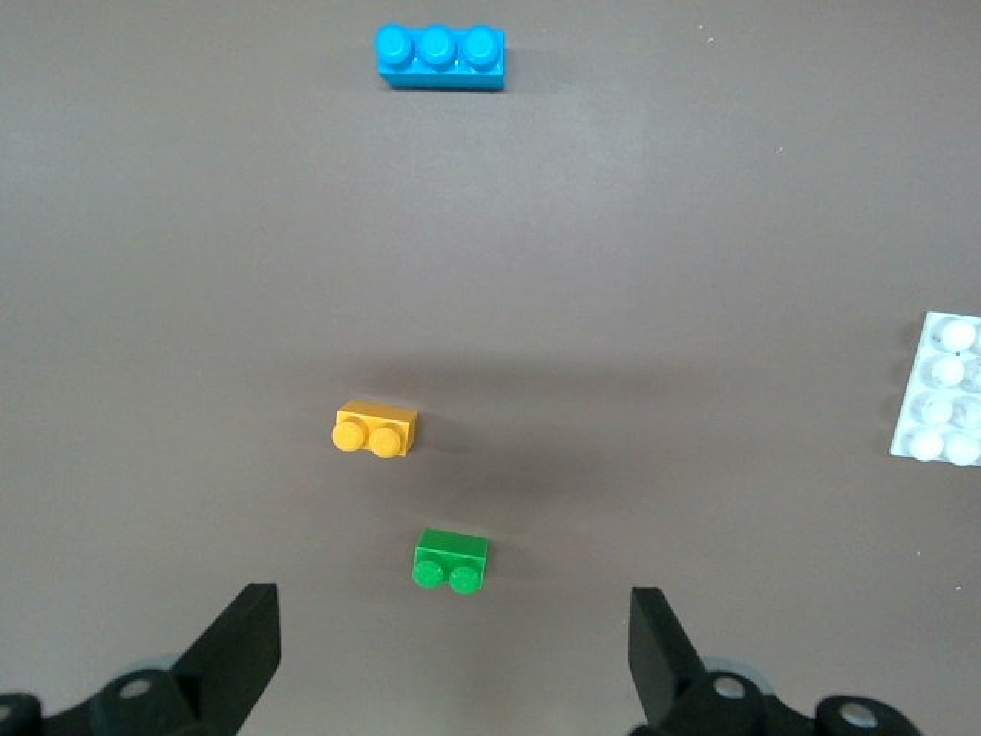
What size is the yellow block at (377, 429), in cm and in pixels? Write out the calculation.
Actual size ≈ 6.4 cm
Edge pixels: (336, 423), (413, 436)
Size in the image = √((413 − 336)² + (436 − 423)²) = 78 px
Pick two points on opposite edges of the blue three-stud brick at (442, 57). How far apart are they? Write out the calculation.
Actual size ≈ 9.1 cm
Edge pixels: (377, 57), (503, 57)
Size in the image = 503 − 377 = 126 px
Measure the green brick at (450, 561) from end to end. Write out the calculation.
Actual size ≈ 6.2 cm
Edge pixels: (416, 555), (485, 568)
Size in the image = √((485 − 416)² + (568 − 555)²) = 70 px
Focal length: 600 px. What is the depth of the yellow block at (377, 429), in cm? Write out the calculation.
Distance from the camera = focal length × actual size ÷ size in the image = 600 × 6.4 ÷ 78 = 49.2 cm
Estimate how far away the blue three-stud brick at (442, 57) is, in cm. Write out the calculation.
Distance from the camera = focal length × actual size ÷ size in the image = 600 × 9.1 ÷ 126 = 43.3 cm
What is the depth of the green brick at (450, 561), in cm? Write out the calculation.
Distance from the camera = focal length × actual size ÷ size in the image = 600 × 6.2 ÷ 70 = 53.1 cm
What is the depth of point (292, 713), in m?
0.613
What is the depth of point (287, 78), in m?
0.481
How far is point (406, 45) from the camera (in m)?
0.426
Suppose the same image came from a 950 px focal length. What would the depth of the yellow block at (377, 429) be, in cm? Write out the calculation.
Distance from the camera = focal length × actual size ÷ size in the image = 950 × 6.4 ÷ 78 = 77.9 cm
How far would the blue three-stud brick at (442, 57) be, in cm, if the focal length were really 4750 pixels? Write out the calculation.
Distance from the camera = focal length × actual size ÷ size in the image = 4750 × 9.1 ÷ 126 = 343.1 cm
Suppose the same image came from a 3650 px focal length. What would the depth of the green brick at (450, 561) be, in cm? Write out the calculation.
Distance from the camera = focal length × actual size ÷ size in the image = 3650 × 6.2 ÷ 70 = 323.3 cm
